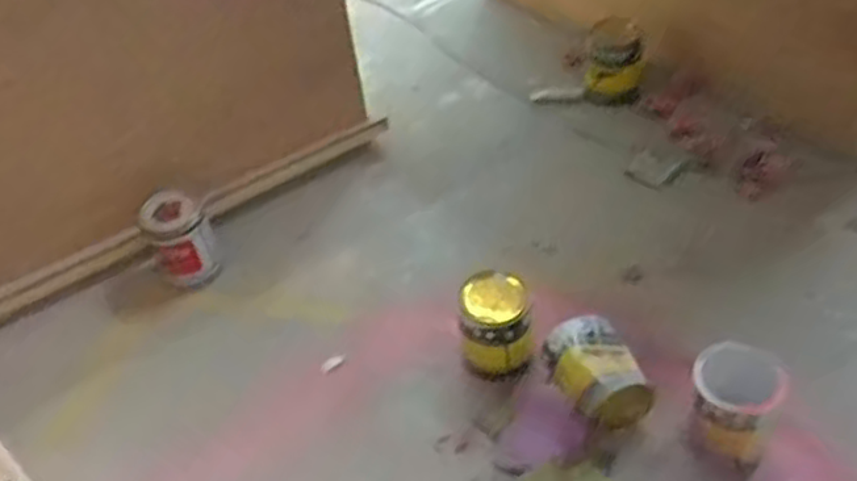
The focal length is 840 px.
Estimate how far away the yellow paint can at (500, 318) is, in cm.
183.5
